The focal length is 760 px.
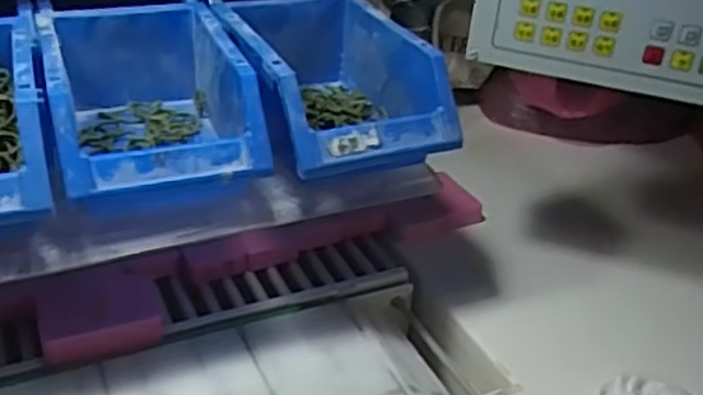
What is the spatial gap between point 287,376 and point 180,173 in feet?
0.50

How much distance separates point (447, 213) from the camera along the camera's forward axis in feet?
2.20

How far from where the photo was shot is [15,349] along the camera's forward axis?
0.52 metres

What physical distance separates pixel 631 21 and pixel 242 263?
335mm

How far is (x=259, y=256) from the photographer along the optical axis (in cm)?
60.4

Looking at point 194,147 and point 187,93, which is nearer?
point 194,147

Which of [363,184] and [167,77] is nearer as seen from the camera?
[363,184]

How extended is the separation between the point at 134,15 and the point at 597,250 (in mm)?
442

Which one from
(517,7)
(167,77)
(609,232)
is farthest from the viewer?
(609,232)

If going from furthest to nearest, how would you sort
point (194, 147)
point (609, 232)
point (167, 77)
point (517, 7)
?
point (609, 232)
point (167, 77)
point (517, 7)
point (194, 147)

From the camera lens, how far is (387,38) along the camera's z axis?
573mm

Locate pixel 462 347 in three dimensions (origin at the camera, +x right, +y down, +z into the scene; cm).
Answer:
(8.3, 11.1, 56.7)

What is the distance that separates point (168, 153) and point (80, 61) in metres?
0.15

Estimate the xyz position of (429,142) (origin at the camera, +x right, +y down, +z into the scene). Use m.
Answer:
(0.053, -0.038, 0.515)

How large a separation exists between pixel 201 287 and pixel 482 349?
0.22m

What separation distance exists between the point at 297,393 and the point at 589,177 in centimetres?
41.3

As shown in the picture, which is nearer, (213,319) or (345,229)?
(213,319)

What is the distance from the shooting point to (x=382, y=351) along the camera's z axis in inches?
21.03

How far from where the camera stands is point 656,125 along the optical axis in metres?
0.82

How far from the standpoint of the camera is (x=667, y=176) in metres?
0.79

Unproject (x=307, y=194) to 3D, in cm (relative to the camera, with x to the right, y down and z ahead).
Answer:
(-2.9, -0.2, 50.9)

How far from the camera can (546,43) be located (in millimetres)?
529

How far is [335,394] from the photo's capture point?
0.49m
